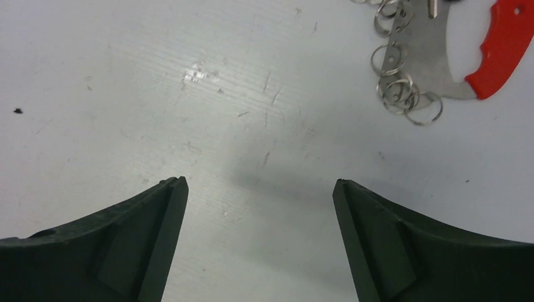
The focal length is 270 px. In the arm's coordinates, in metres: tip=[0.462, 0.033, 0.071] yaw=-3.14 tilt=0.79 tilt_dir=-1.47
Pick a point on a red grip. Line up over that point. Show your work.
Red grip: at (505, 45)
Spot straight below the gripper: (268, 167)
Error right in the image ≈ 0.160 m
Error up in the image ≈ 0.086 m
Image right, in the arm's axes = (cos(yaw), sin(yaw)) = (cos(-3.14), sin(-3.14)) = (-1.000, -0.002)
Image up, in the arm's axes = (-sin(yaw), cos(yaw)) = (0.002, -1.000)
Move = error right × image right + error up × image up = 0.160 × (-1.000, -0.002) + 0.086 × (0.002, -1.000) = (-0.160, -0.086) m
Goal = tip + move = (0.462, 0.033) + (-0.160, -0.086) = (0.302, -0.053) m
Length of the move = √((-0.160)² + (-0.086)²) = 0.182 m
Lined up to begin with (within 0.02 m)? 0.182 ≥ 0.02, so no
